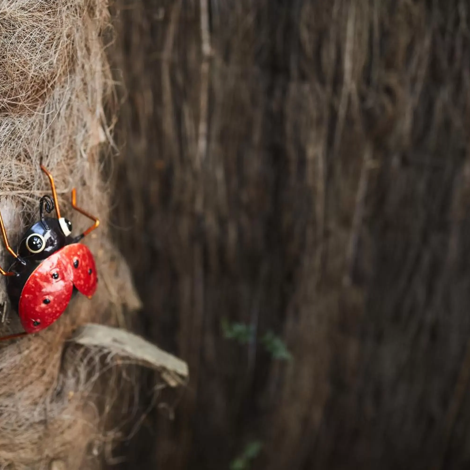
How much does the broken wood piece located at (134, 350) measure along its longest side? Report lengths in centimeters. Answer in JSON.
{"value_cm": 9.2}
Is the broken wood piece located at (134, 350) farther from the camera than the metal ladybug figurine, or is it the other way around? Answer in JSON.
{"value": "broken wood piece"}
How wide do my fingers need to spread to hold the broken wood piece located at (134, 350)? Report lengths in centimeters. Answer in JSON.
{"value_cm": 1.9}
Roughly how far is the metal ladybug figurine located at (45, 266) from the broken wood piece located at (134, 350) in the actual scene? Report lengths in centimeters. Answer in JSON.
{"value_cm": 12.8}
